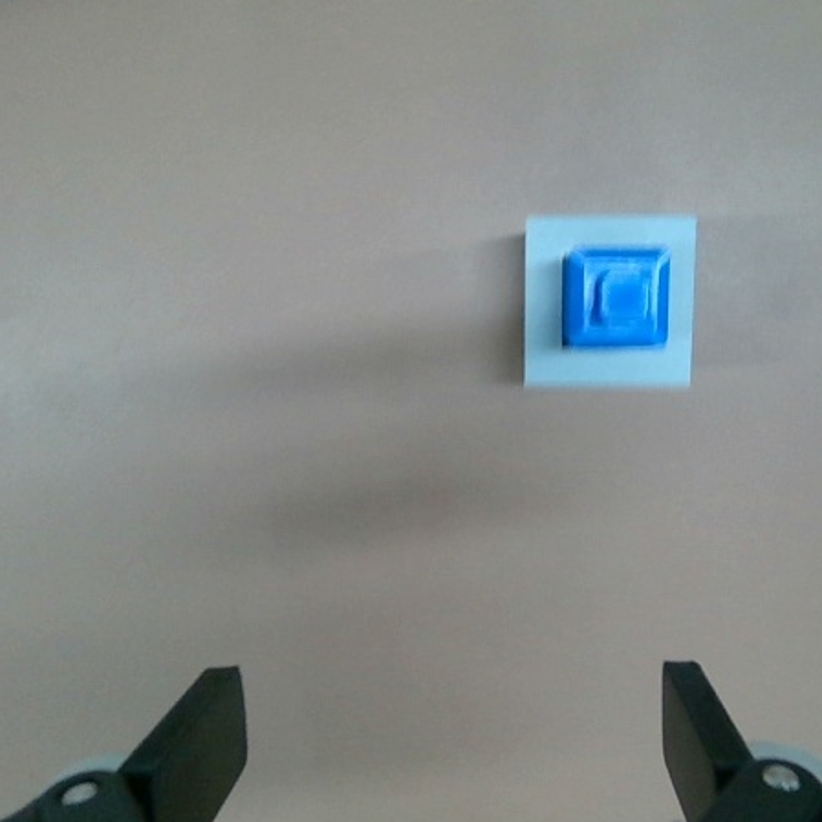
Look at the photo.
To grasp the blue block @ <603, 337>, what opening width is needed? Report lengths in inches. Edge to edge, the blue block @ <603, 337> spans 3.6 in.
